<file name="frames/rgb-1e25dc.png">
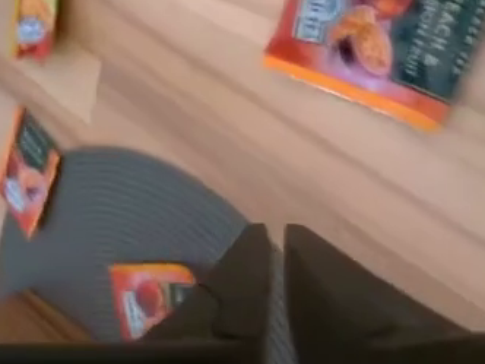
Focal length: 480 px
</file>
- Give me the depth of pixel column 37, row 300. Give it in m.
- Depth: 0.361m.
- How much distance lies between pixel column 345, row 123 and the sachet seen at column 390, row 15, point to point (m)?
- Looks like 0.043m.
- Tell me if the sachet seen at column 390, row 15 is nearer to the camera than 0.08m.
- No
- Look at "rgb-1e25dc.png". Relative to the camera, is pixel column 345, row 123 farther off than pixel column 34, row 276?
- No
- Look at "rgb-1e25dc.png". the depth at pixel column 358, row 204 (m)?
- The depth is 0.191m.
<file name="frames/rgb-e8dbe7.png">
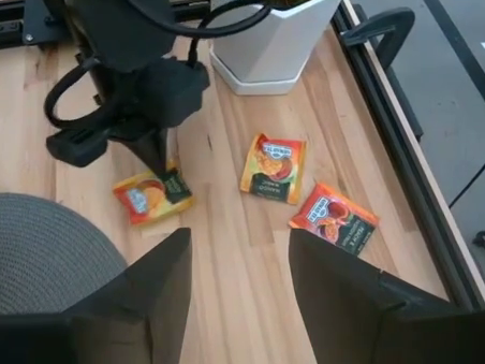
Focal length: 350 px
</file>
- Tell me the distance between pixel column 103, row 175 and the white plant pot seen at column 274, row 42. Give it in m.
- Just about 0.237m.
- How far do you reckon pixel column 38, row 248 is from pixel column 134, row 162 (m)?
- 0.139m or so.
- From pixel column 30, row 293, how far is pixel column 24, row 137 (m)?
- roughly 0.191m
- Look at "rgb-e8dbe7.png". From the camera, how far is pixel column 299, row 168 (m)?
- Around 0.405m.
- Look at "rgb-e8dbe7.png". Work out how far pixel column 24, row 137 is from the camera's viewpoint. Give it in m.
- 0.404m, roughly.
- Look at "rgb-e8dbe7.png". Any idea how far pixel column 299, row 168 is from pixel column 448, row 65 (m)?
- 1.530m or so.
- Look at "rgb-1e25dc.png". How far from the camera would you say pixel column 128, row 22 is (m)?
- Maybe 0.249m.
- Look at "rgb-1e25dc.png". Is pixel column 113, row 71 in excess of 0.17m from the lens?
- Yes
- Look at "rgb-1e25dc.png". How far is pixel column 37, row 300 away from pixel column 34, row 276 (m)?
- Straight line: 0.018m.
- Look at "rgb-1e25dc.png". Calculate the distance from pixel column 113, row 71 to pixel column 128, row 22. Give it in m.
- Looks like 0.030m.
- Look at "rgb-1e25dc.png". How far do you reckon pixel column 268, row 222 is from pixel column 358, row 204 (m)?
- 0.047m or so.
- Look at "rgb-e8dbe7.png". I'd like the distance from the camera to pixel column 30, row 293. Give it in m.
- Estimated at 0.331m.
